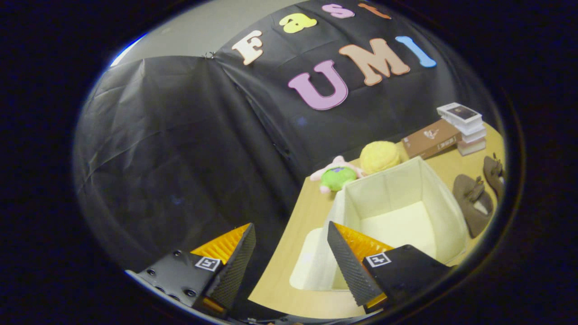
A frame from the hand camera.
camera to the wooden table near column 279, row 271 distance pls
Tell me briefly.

Approximately 35.8cm.

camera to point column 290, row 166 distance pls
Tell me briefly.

Approximately 107.5cm.

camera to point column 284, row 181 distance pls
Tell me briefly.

Approximately 98.2cm.

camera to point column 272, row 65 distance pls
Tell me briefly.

Approximately 75.4cm.

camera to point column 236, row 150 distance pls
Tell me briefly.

Approximately 76.5cm.

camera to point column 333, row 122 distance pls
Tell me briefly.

Approximately 86.2cm.

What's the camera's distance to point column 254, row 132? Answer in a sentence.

The camera is 87.3cm from point column 254, row 132.

